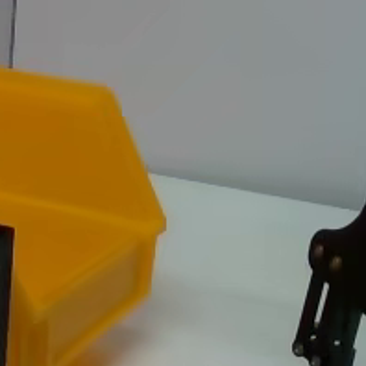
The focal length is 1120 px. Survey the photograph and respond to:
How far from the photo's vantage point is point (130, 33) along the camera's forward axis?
84.1 centimetres

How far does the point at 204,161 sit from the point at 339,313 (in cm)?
45.5

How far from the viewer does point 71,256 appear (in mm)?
540

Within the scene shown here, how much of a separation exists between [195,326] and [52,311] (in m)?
0.152

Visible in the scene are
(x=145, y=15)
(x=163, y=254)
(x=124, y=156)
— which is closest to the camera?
(x=124, y=156)

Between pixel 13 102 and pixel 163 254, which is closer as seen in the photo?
pixel 13 102

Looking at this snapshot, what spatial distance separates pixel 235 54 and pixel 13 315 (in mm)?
449

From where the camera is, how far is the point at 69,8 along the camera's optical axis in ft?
2.774

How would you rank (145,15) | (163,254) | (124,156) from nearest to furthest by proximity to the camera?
(124,156) → (163,254) → (145,15)

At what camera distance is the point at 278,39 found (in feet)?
2.681

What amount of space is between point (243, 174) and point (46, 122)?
1.086 ft

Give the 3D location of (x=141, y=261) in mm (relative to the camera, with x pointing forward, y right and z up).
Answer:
(520, -19, -36)

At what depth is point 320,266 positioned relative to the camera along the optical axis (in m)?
0.402

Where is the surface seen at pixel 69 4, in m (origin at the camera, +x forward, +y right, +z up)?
(0.845, -0.084, 0.133)

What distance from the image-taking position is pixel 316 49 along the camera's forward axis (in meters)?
0.812

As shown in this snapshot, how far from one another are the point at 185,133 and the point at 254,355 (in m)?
0.331

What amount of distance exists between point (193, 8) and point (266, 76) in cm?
7.3

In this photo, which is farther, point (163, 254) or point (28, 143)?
point (163, 254)

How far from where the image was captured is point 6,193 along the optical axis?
55.0 cm

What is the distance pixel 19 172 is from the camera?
54.7 cm

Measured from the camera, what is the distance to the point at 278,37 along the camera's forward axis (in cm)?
81.7

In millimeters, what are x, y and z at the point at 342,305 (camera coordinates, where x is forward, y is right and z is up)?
(402, 57, -44)

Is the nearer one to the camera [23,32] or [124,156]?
[124,156]
